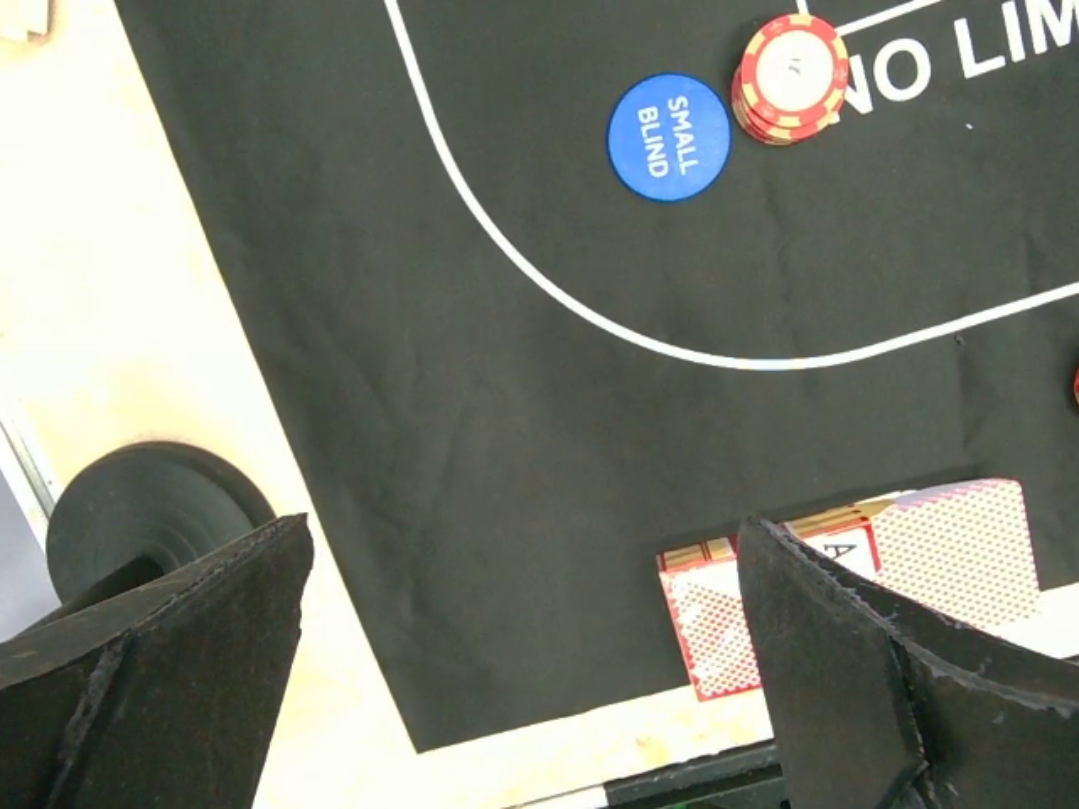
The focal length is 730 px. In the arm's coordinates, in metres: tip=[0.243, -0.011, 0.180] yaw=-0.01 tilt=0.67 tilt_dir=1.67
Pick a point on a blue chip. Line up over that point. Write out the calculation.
Blue chip: at (668, 133)
Going straight down, the gripper lands at: (572, 398)
Error right in the picture ≈ 0.038 m
Error up in the picture ≈ 0.108 m
Picture right, in the arm's axes = (cos(yaw), sin(yaw)) = (cos(-0.01), sin(-0.01)) = (1.000, -0.010)
Picture up, in the arm's axes = (-sin(yaw), cos(yaw)) = (0.010, 1.000)
Move = error right × picture right + error up × picture up = 0.038 × (1.000, -0.010) + 0.108 × (0.010, 1.000) = (0.039, 0.108) m
Target = tip + move = (0.243, -0.011) + (0.039, 0.108) = (0.282, 0.097) m
Length of the move = √(0.039² + 0.108²) = 0.115 m
Already lined up (within 0.02 m)? 0.115 ≥ 0.02, so no
